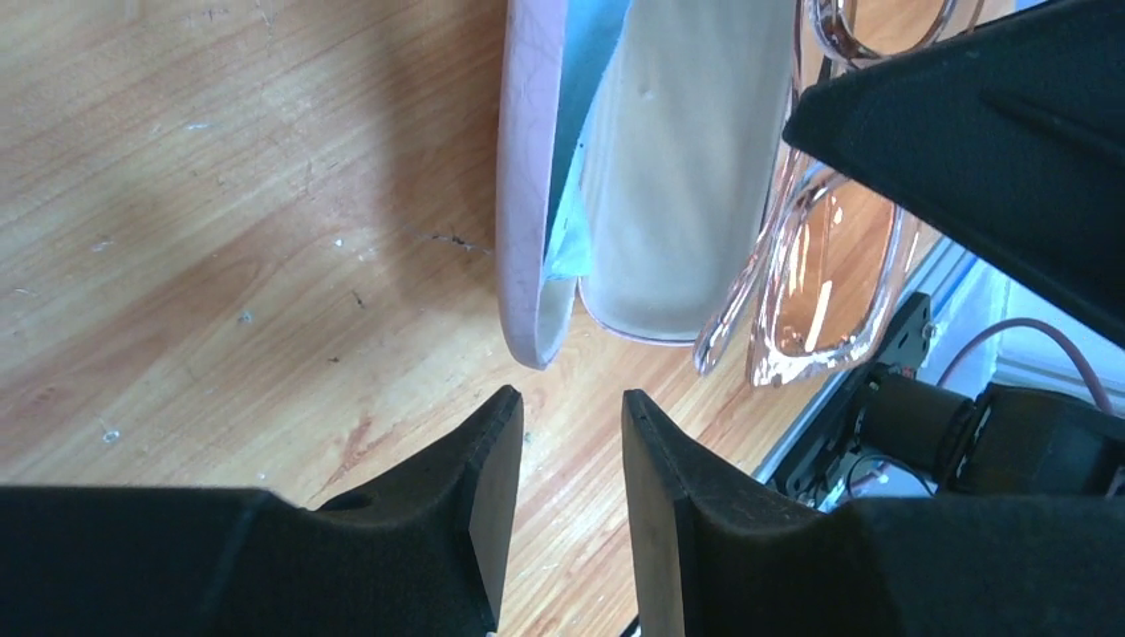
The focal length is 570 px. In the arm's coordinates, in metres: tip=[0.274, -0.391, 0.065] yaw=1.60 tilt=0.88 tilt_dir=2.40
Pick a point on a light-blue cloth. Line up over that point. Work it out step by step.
Light-blue cloth: at (580, 53)
Going straight down, the gripper lands at: (468, 343)
Offset right in the picture: about 0.006 m
Offset up in the picture: about 0.083 m
Picture right, in the arm's axes = (cos(yaw), sin(yaw)) = (cos(1.60), sin(1.60)) = (-0.029, 1.000)
Picture up, in the arm's axes = (-sin(yaw), cos(yaw)) = (-1.000, -0.029)
Move = offset right * picture right + offset up * picture up = 0.006 * (-0.029, 1.000) + 0.083 * (-1.000, -0.029) = (-0.083, 0.004) m
Goal = tip + move = (0.274, -0.391) + (-0.083, 0.004) = (0.191, -0.387) m
Distance to move = sqrt((-0.083)^2 + 0.004^2) = 0.083 m
Lined up before the move (within 0.02 m)? 0.083 >= 0.02, so no
